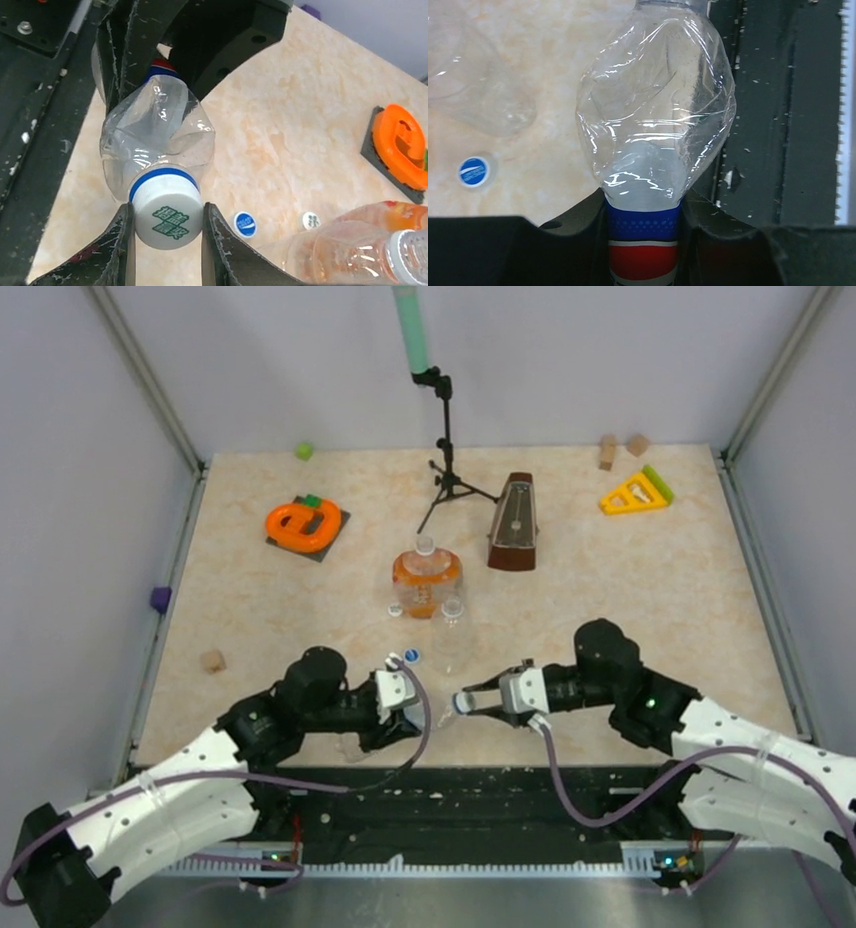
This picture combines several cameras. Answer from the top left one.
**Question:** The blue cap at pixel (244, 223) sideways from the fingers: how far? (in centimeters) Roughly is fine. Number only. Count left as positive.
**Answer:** -7

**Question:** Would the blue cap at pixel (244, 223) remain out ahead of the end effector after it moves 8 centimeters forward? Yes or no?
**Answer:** yes

